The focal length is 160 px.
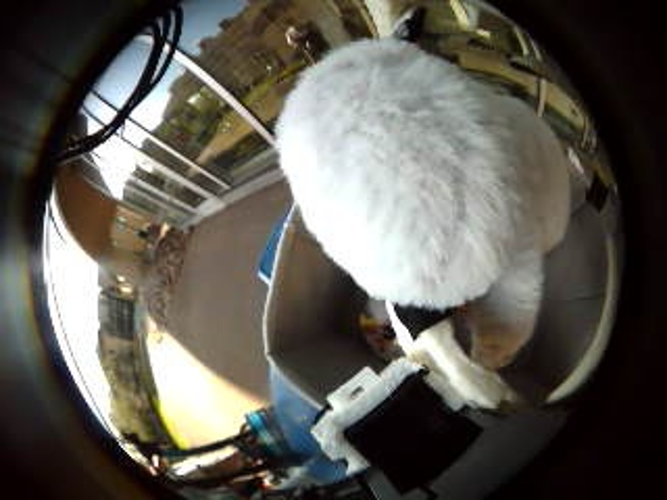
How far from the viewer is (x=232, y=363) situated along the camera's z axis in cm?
124.7

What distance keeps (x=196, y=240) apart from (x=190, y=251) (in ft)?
1.089

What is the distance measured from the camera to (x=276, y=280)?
0.423ft

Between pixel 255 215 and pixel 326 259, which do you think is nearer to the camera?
pixel 326 259

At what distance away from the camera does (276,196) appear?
1.693 m

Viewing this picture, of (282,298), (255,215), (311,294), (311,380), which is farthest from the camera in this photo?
(255,215)

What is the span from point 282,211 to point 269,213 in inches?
7.40

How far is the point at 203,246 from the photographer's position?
7.510 feet

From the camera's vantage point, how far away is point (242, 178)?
5.652 feet

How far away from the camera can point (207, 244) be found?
2216mm

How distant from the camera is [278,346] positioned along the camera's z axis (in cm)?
12.0

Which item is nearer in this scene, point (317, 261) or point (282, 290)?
point (282, 290)

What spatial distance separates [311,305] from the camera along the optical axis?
16.2 cm

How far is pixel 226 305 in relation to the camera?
1529 mm

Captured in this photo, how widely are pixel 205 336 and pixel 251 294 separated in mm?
1210

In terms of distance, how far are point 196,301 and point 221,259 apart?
940mm

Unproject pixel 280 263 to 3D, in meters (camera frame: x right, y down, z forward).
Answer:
(-0.045, 0.015, 0.133)

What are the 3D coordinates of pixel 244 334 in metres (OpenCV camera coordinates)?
(-0.841, 0.851, 1.285)

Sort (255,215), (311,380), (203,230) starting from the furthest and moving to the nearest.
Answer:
1. (203,230)
2. (255,215)
3. (311,380)

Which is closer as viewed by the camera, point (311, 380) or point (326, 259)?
point (311, 380)

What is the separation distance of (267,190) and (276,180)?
0.188 metres

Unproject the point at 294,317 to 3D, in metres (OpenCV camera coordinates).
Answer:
(-0.036, 0.069, 0.142)

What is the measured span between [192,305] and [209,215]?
1671mm
